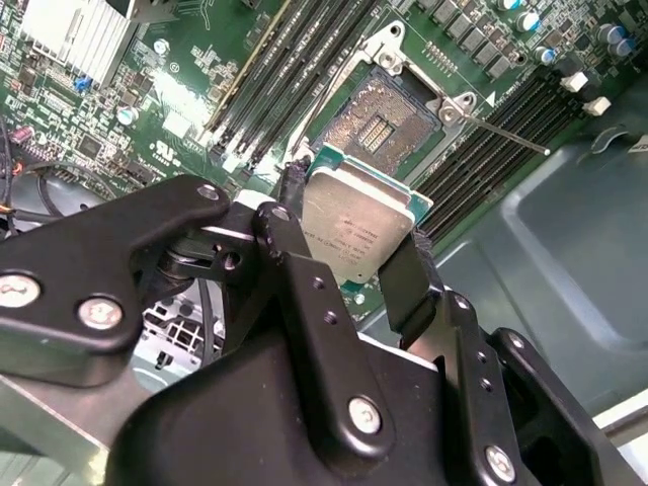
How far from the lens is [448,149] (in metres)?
0.239

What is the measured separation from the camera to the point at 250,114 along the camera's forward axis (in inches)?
8.95

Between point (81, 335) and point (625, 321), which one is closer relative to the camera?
point (81, 335)

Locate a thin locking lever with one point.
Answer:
(506, 135)

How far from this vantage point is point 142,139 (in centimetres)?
24.0

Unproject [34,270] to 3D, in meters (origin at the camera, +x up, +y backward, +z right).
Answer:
(-0.005, -0.062, -0.045)

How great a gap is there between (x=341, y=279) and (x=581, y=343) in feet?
0.334

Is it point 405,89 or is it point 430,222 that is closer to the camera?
point 405,89

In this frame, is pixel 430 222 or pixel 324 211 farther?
pixel 430 222

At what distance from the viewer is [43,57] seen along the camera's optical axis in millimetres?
216

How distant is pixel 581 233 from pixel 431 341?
13.5 centimetres

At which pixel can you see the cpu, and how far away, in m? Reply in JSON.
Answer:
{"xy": [356, 215], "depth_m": 0.147}

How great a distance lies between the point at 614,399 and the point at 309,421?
0.127 metres

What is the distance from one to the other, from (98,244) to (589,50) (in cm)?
24.8

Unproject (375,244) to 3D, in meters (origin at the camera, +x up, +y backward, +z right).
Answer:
(-0.002, -0.154, 0.020)

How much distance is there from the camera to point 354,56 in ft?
0.695

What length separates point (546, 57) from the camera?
0.204 meters

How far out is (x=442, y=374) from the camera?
9.5 centimetres

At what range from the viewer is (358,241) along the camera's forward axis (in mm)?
154
